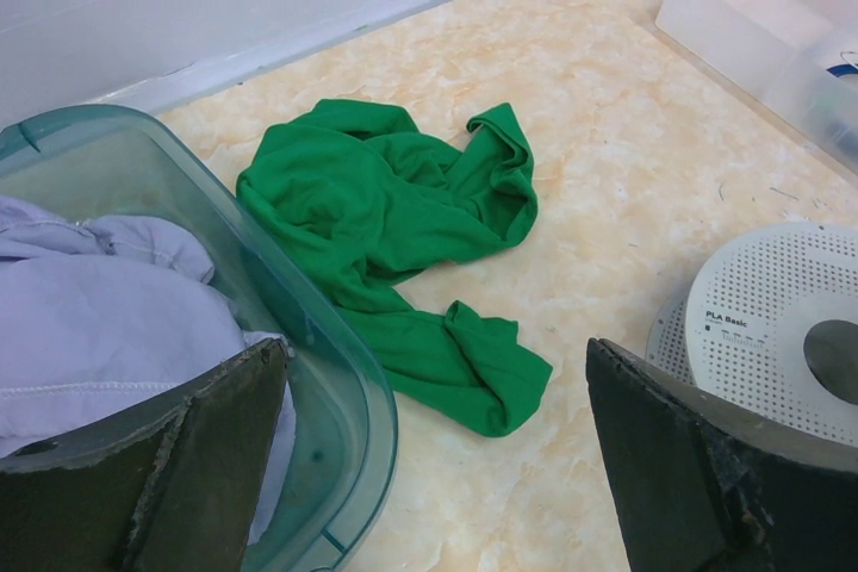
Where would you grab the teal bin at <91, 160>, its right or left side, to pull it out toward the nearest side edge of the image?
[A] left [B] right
A
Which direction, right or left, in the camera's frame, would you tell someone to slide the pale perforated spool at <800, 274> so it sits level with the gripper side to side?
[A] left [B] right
A
